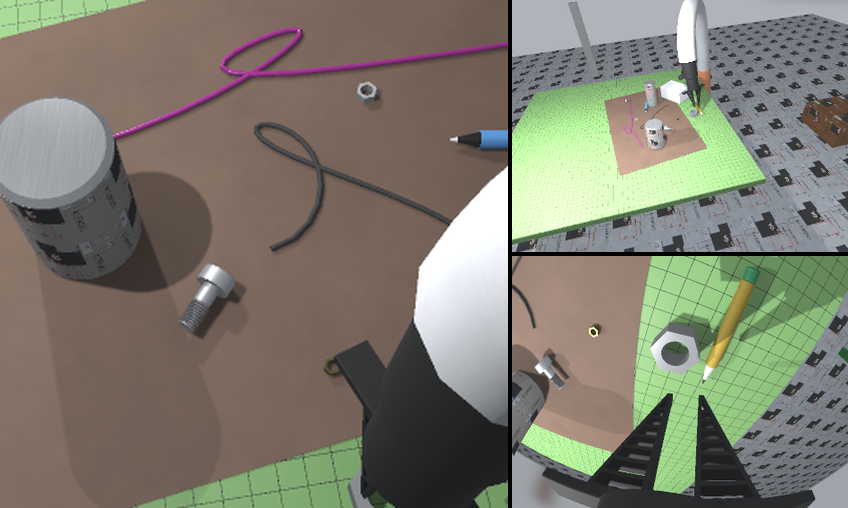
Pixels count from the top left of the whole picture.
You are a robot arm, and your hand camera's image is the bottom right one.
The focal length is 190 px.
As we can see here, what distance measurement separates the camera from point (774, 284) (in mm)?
131

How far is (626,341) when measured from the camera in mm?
177

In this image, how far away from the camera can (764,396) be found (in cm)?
21.2

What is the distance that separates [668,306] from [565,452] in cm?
40.4

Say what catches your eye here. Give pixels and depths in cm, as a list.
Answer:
- bolt [548, 371]: 19.2 cm
- nut [673, 359]: 17.5 cm
- marker [731, 319]: 14.4 cm

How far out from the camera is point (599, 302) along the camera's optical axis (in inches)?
6.03

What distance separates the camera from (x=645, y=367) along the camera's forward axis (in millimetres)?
196

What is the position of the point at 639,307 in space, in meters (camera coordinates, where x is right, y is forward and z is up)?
(-0.037, 0.155, 0.065)

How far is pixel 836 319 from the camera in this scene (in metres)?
0.95

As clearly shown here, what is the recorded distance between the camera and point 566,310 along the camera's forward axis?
159 mm

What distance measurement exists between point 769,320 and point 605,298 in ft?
0.50

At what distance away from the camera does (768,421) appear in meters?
1.65

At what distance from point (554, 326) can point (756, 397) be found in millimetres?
248

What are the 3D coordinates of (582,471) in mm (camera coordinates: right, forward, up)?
(-265, 423, -241)

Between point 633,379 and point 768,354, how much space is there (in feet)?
0.49
